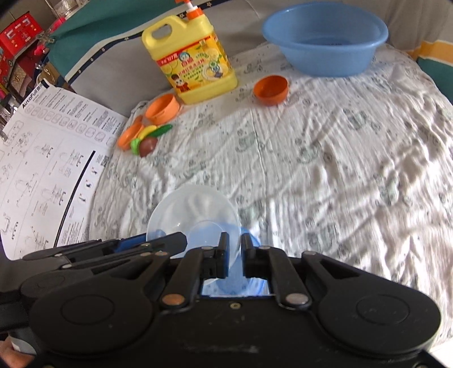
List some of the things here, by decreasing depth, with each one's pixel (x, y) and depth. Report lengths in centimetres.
orange bowl: [123, 142], 53.2 cm
orange bowl: [166, 107], 46.4 cm
blue plastic container: [318, 39], 42.2 cm
yellow detergent bottle: [192, 58], 38.2 cm
orange bowl: [271, 90], 37.8 cm

